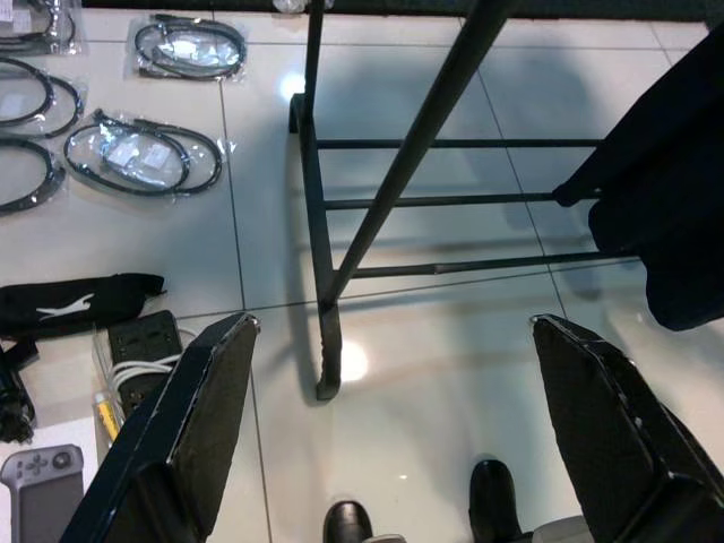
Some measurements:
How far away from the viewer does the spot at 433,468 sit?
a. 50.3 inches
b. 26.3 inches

b. 26.3 inches

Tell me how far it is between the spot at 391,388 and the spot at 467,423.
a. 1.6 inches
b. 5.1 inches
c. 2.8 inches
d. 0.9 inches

b. 5.1 inches

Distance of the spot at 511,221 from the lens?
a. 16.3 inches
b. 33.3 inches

b. 33.3 inches

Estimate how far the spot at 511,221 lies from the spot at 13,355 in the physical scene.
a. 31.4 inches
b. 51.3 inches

a. 31.4 inches

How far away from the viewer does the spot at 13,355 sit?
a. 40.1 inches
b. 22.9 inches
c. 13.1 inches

b. 22.9 inches

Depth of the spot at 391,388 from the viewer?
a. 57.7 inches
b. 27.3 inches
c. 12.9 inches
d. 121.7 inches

b. 27.3 inches

